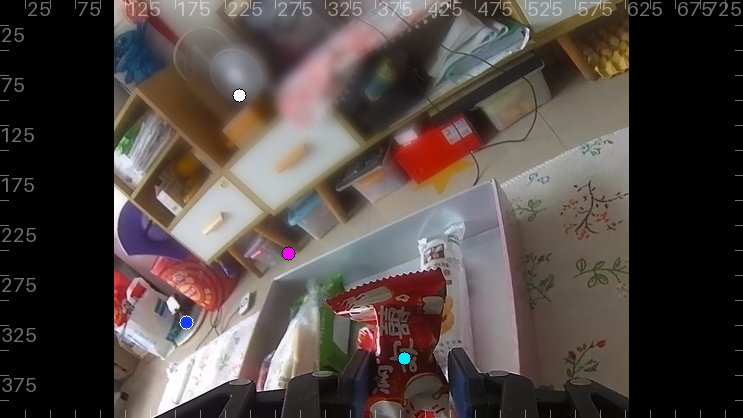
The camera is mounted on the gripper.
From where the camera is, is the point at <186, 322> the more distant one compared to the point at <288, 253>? yes
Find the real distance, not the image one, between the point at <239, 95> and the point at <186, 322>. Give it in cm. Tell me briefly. Straight line: 110.3 centimetres.
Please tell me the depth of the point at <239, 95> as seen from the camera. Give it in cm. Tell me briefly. 106.4 centimetres.
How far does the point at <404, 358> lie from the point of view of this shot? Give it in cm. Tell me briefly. 12.5 centimetres, roughly.
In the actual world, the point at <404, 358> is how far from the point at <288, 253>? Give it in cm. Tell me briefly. It comes to 126.6 centimetres.
